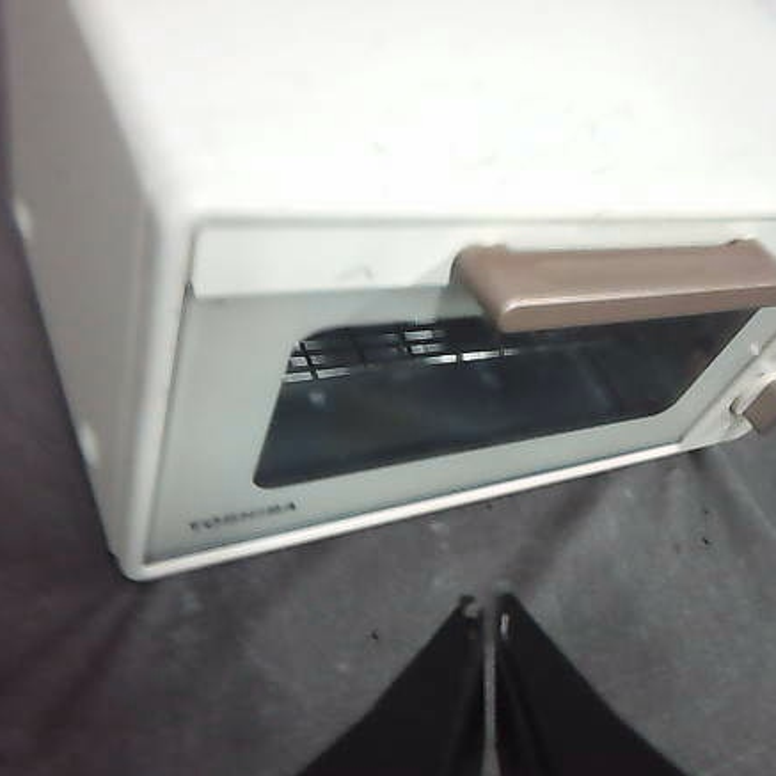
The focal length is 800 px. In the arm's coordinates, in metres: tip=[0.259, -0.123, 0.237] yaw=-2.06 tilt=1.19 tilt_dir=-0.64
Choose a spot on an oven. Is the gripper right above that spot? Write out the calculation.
Oven: pixel (496, 269)
Where the gripper would land: below the picture
Gap right in the picture: about 0.007 m
Gap up in the picture: about 0.118 m
Picture right, in the arm's axes = (cos(yaw), sin(yaw)) = (cos(-2.06), sin(-2.06)) = (-0.470, -0.883)
Picture up, in the arm's axes = (-sin(yaw), cos(yaw)) = (0.883, -0.470)
Move = gap right * picture right + gap up * picture up = 0.007 * (-0.470, -0.883) + 0.118 * (0.883, -0.470) = (0.101, -0.062) m
New position = tip + move = (0.259, -0.123) + (0.101, -0.062) = (0.360, -0.185) m
Length of the move = sqrt(0.101^2 + (-0.062)^2) = 0.119 m
Lined up (within 0.02 m)? 0.119 >= 0.02, so no
